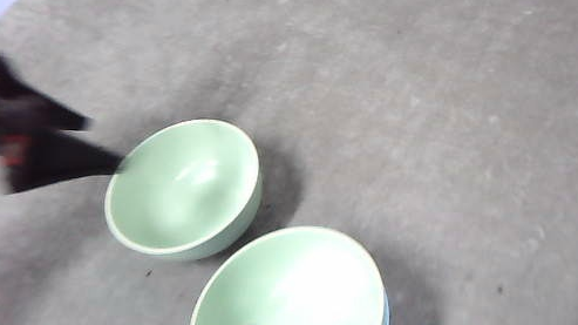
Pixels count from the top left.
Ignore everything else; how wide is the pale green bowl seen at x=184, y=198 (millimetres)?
133 mm
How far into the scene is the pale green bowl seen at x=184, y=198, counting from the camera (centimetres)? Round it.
50 cm
